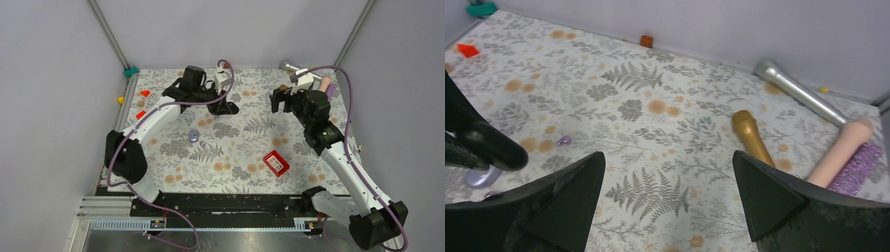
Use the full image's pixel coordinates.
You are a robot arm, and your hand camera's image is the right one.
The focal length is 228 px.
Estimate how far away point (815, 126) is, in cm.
51.2
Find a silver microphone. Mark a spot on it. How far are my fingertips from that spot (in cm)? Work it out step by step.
Where the fingertips would meet: pixel (668, 156), depth: about 14.9 cm
Silver microphone: pixel (799, 92), depth: about 52.9 cm
Forward = object depth - fingertip depth = 52.9 - 14.9 = 38.0 cm
Right of the fingertips: about 30.6 cm
Down from the fingertips: about -10.4 cm
Straight-line distance = sqrt(forward^2 + right^2 + down^2) = sqrt(38.0^2 + 30.6^2 + (-10.4)^2) = 49.9 cm
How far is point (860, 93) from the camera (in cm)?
56.1
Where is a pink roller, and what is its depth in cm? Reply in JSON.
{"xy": [844, 152], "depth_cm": 44.7}
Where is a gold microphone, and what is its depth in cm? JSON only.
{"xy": [752, 137], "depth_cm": 45.4}
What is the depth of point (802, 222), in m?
0.072
